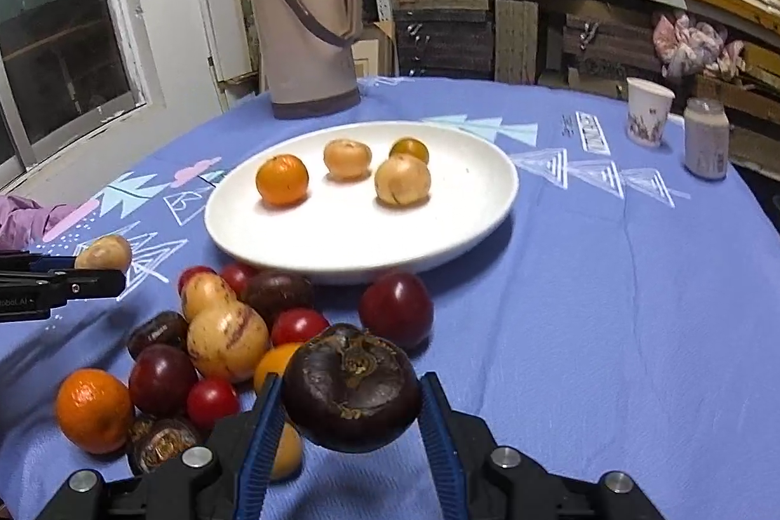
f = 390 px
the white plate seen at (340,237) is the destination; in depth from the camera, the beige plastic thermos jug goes closer
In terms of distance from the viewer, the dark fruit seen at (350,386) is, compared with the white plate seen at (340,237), closer.
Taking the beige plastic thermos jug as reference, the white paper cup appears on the right side in the photo.
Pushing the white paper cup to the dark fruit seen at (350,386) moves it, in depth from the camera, closer
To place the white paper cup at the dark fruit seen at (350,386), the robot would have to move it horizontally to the left in the image.
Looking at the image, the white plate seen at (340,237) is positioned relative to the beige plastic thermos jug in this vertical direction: down.
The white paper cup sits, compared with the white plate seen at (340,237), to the right in the photo.
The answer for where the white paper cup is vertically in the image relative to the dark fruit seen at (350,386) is up.
